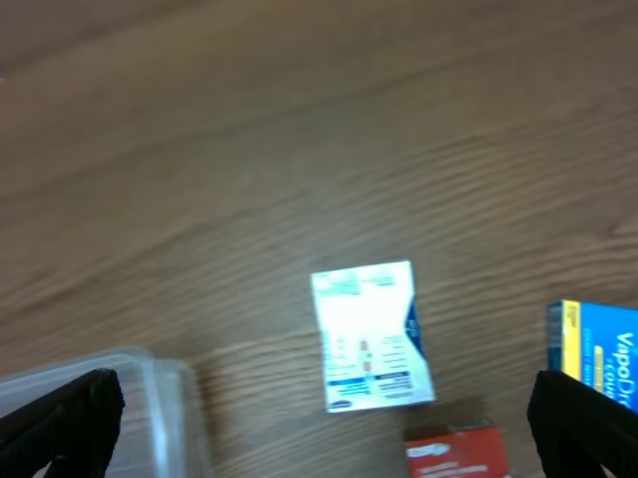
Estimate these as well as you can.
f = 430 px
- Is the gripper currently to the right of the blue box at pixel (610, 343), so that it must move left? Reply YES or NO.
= NO
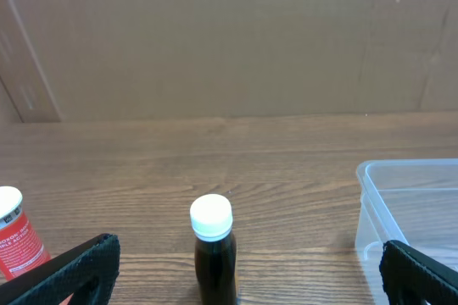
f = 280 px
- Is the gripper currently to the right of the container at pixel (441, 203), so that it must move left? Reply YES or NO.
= NO
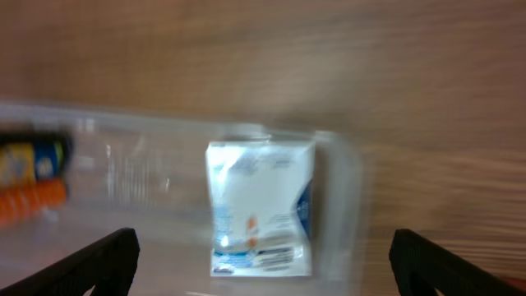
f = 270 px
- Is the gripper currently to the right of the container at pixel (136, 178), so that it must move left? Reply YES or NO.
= YES
